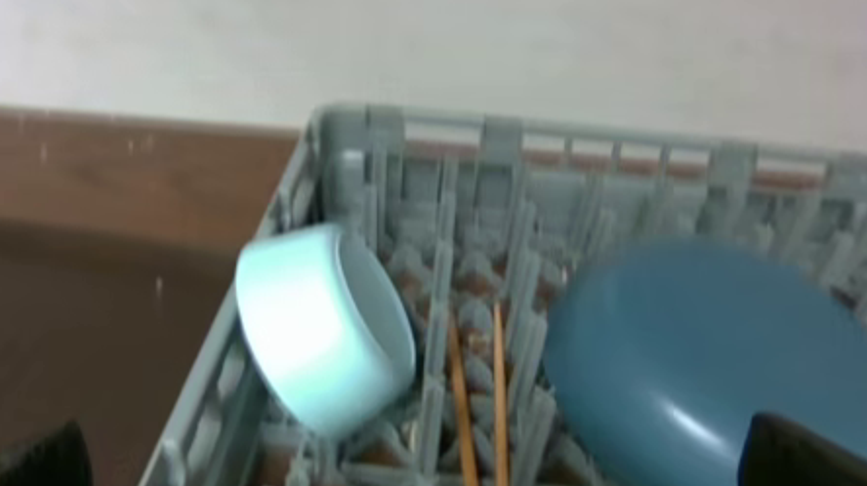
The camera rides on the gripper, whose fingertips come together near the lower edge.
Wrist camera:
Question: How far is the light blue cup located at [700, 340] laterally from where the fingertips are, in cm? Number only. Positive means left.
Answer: -14.2

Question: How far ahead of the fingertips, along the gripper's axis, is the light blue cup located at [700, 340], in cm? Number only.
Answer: 19.9

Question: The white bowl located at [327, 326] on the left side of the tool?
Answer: yes

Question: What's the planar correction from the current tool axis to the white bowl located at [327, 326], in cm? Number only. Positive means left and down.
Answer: [4.4, 9.0]

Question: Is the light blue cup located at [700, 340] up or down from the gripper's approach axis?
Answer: down

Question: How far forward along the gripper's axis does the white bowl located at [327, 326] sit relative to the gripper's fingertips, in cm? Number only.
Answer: 18.1

